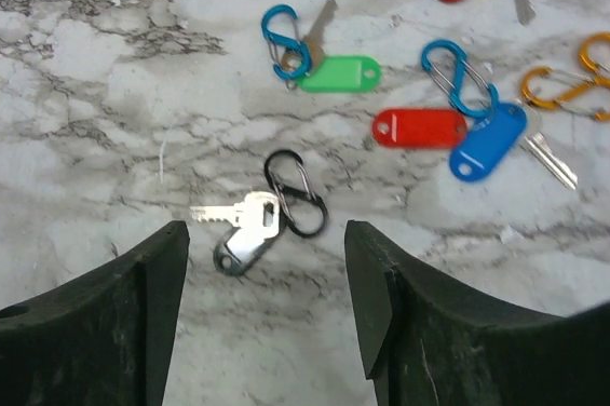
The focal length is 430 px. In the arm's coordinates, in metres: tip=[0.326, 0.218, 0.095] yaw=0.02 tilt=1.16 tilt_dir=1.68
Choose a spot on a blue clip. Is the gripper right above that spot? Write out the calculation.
Blue clip: at (297, 45)
Where the gripper would land: (301, 251)
Offset right in the picture ≈ 0.002 m
Offset up in the picture ≈ 0.116 m
Picture right, in the arm's axes = (cos(yaw), sin(yaw)) = (cos(0.02), sin(0.02)) = (1.000, 0.020)
Picture up, in the arm's axes = (-sin(yaw), cos(yaw)) = (-0.020, 1.000)
Move = offset right × picture right + offset up × picture up = 0.002 × (1.000, 0.020) + 0.116 × (-0.020, 1.000) = (0.000, 0.116) m
New position = tip + move = (0.326, 0.218) + (0.000, 0.116) = (0.326, 0.334) m
Length of the move = √(0.000² + 0.116²) = 0.116 m
Lined up (within 0.02 m)? 0.116 ≥ 0.02, so no
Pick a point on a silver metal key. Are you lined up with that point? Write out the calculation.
Silver metal key: at (534, 143)
Where the gripper would land: (301, 251)
Offset right in the picture ≈ 0.123 m
Offset up in the picture ≈ 0.052 m
Picture right, in the arm's axes = (cos(yaw), sin(yaw)) = (cos(0.02), sin(0.02)) = (1.000, 0.020)
Picture up, in the arm's axes = (-sin(yaw), cos(yaw)) = (-0.020, 1.000)
Move = offset right × picture right + offset up × picture up = 0.123 × (1.000, 0.020) + 0.052 × (-0.020, 1.000) = (0.122, 0.054) m
New position = tip + move = (0.326, 0.218) + (0.122, 0.054) = (0.448, 0.272) m
Length of the move = √(0.122² + 0.054²) = 0.133 m
Lined up (within 0.02 m)? 0.133 ≥ 0.02, so no
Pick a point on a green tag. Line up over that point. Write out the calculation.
Green tag: at (340, 72)
Where the gripper would land: (301, 251)
Offset right in the picture ≈ 0.026 m
Offset up in the picture ≈ 0.100 m
Picture right, in the arm's axes = (cos(yaw), sin(yaw)) = (cos(0.02), sin(0.02)) = (1.000, 0.020)
Picture up, in the arm's axes = (-sin(yaw), cos(yaw)) = (-0.020, 1.000)
Move = offset right × picture right + offset up × picture up = 0.026 × (1.000, 0.020) + 0.100 × (-0.020, 1.000) = (0.024, 0.101) m
New position = tip + move = (0.326, 0.218) + (0.024, 0.101) = (0.350, 0.319) m
Length of the move = √(0.024² + 0.101²) = 0.104 m
Already lined up (within 0.02 m)? 0.104 ≥ 0.02, so no
